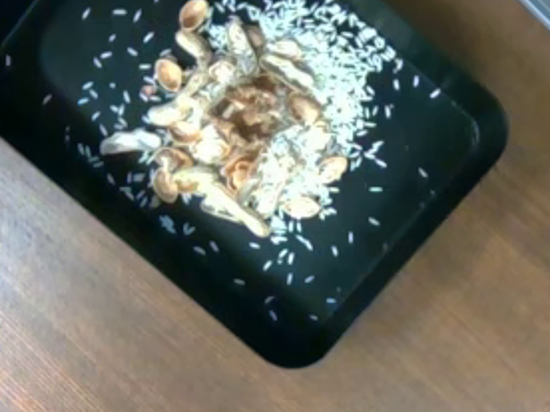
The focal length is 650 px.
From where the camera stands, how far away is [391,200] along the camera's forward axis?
375 mm

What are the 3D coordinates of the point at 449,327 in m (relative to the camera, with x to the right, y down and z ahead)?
(0.104, 0.073, 0.374)

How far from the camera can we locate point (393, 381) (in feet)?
1.250

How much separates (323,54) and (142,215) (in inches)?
5.58

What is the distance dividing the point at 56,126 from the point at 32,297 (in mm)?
105

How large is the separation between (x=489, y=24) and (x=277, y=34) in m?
0.121

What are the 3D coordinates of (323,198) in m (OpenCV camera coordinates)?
(0.030, -0.004, 0.380)

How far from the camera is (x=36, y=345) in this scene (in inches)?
16.54

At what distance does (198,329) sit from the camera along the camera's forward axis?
0.401 metres

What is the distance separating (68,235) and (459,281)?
236mm

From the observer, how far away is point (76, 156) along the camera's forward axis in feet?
1.335

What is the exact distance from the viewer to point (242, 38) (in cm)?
38.4

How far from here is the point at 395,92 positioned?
0.372 meters

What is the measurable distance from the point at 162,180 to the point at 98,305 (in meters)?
0.087

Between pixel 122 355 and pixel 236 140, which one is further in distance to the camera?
pixel 122 355

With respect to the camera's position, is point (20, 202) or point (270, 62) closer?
point (270, 62)

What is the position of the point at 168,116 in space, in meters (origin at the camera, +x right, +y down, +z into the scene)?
(-0.059, -0.051, 0.393)

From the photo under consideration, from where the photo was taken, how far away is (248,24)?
38.5cm

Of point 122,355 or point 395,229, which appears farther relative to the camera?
point 122,355

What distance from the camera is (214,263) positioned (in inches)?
15.55

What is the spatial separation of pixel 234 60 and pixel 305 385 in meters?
0.196
